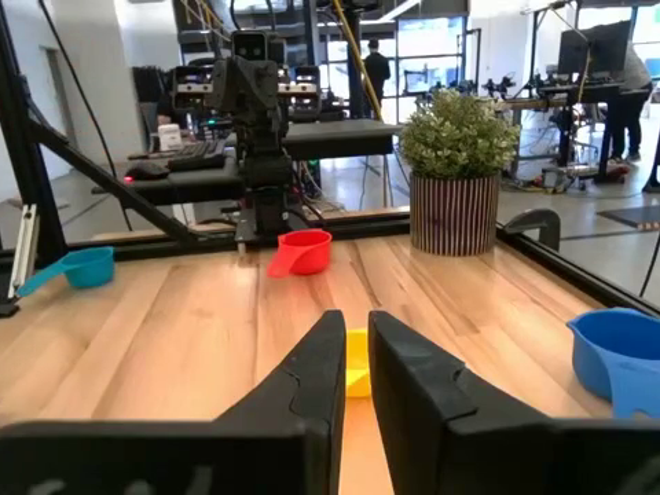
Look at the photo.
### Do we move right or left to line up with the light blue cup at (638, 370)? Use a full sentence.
The light blue cup at (638, 370) is positioned to the gripper's right.

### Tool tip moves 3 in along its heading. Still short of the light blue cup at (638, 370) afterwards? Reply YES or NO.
YES

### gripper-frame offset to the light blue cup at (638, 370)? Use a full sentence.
It's 8.6 in to the right, 5.3 in down and 6.6 in forward.

